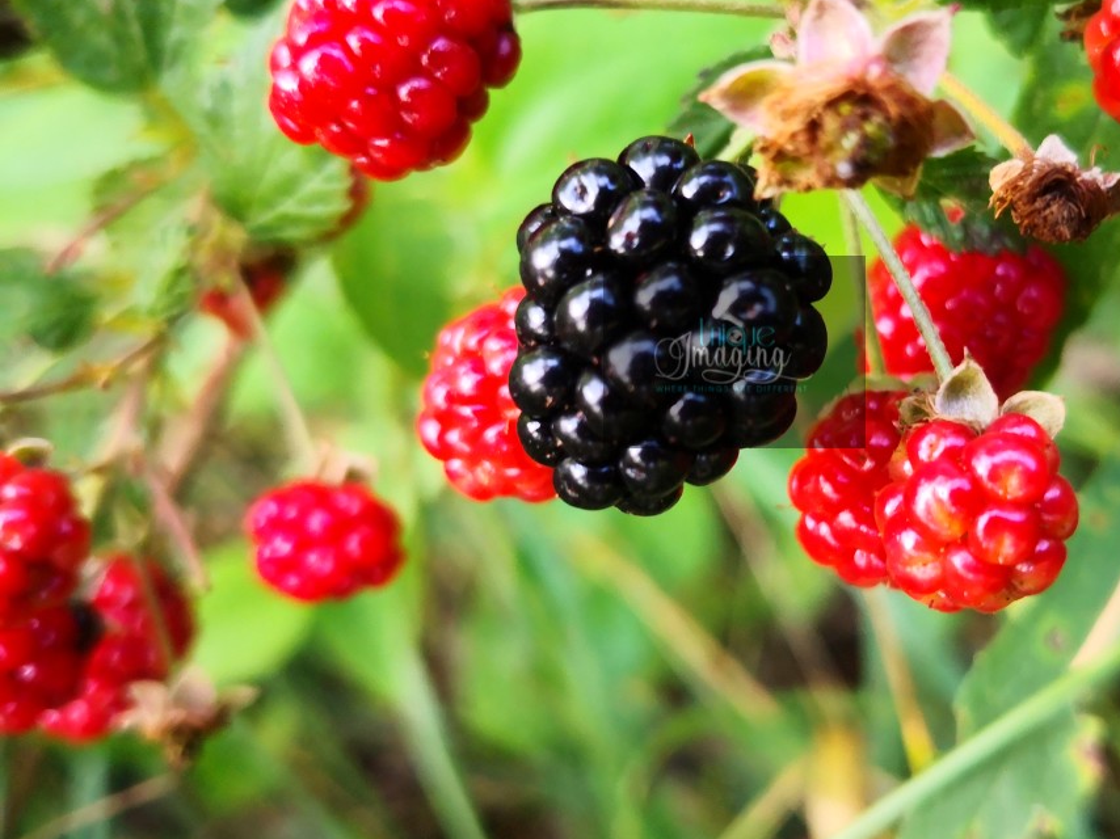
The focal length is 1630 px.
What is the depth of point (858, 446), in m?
0.10
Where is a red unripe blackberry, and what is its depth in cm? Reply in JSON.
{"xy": [394, 54], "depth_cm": 9.3}
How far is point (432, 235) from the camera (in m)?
0.14
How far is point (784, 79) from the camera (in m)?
0.09
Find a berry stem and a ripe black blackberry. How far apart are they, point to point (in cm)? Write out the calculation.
Berry stem: pixel (651, 5), depth ≈ 9.8 cm
Ripe black blackberry: pixel (660, 325), depth ≈ 8.6 cm
Gap across the image ≈ 1.9 cm
Depth gap = 9.8 − 8.6 = 1.2 cm
Distance = √(gap across the image² + depth gap²) = √(1.9² + 1.2²) = 2.2 cm
